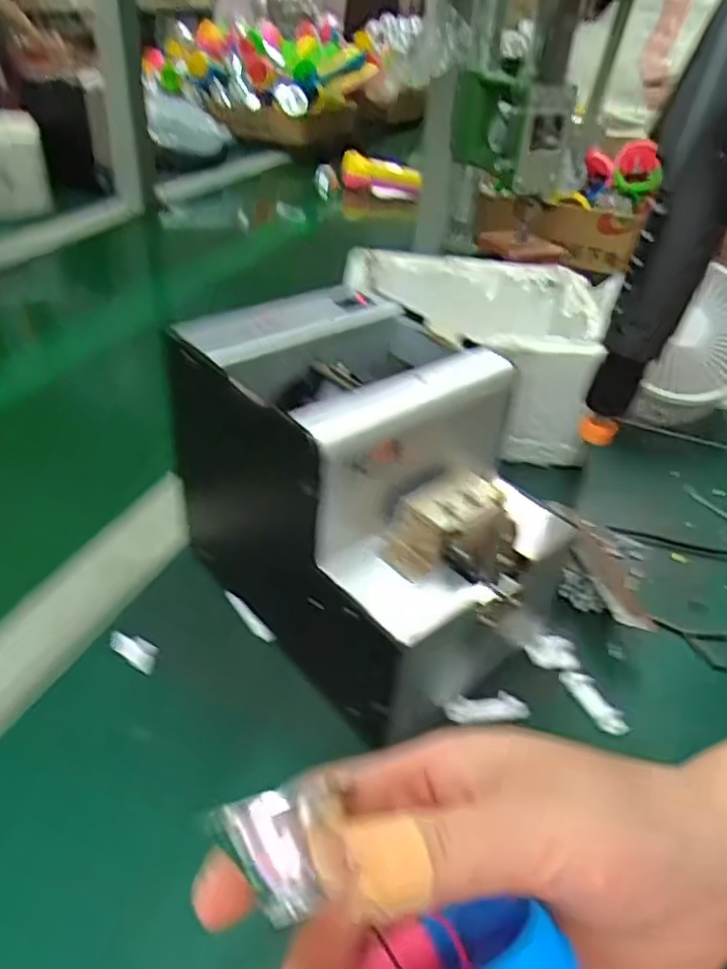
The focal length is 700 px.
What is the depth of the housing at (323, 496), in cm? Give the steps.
Opposite edges: (372, 297), (375, 745)
Actual span: about 22.9 cm
Apparent span = sqrt((375 - 372)^2 + (745 - 297)^2) = 448 px
Distance from the camera = focal length * actual span / apparent span = 700 * 22.9 / 448 = 35.8 cm
